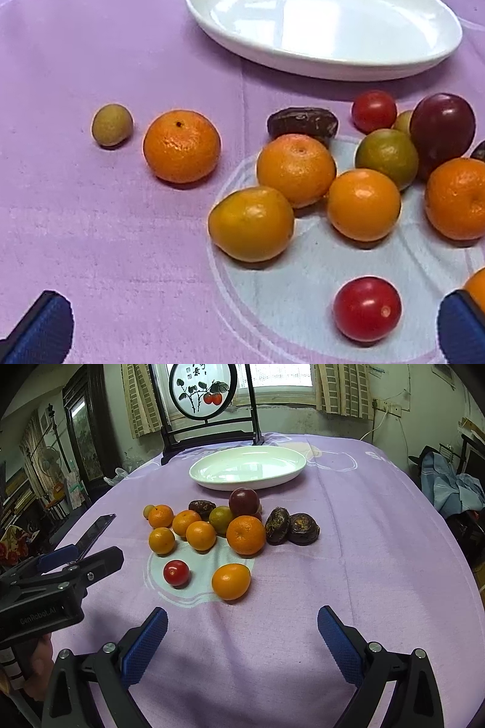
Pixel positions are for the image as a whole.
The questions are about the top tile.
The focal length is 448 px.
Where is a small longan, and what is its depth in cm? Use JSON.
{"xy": [112, 125], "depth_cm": 26.9}
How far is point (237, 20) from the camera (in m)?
0.398
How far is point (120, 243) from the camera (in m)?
0.225
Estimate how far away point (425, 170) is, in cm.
25.5
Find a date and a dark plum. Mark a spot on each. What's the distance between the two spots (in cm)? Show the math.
Date: at (302, 124), depth ≈ 25.8 cm
Dark plum: at (442, 127), depth ≈ 23.2 cm
Difference in the image plane ≈ 7.6 cm
Depth difference = 25.8 - 23.2 = 2.6 cm
Distance = √(difference in the image plane² + depth difference²) = √(7.6² + 2.6²) = 8.0 cm
